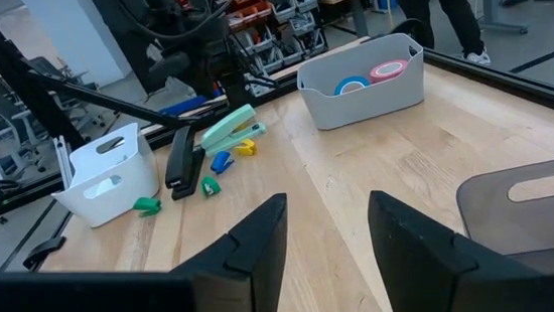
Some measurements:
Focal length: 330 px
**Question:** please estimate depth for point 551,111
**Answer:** approx. 36.9 centimeters

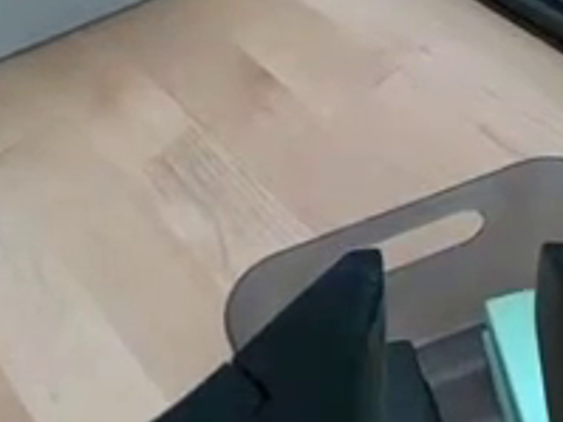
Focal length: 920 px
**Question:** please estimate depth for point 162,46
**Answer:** approx. 52.3 centimeters

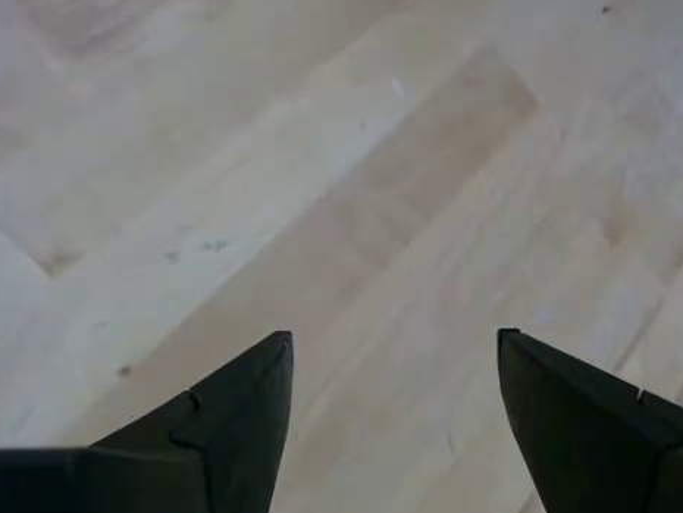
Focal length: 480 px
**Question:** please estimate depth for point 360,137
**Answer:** approx. 23.7 centimeters

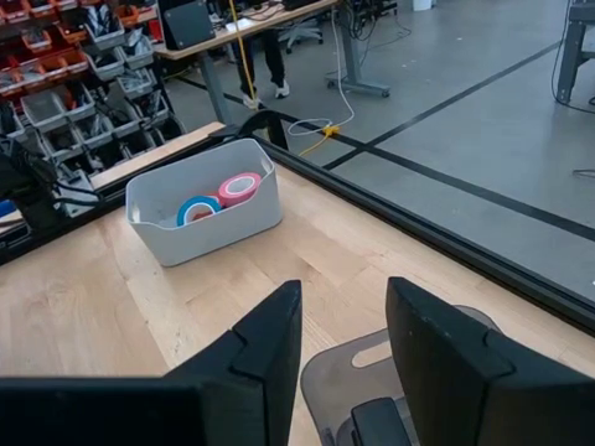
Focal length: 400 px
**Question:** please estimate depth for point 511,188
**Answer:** approx. 186.3 centimeters

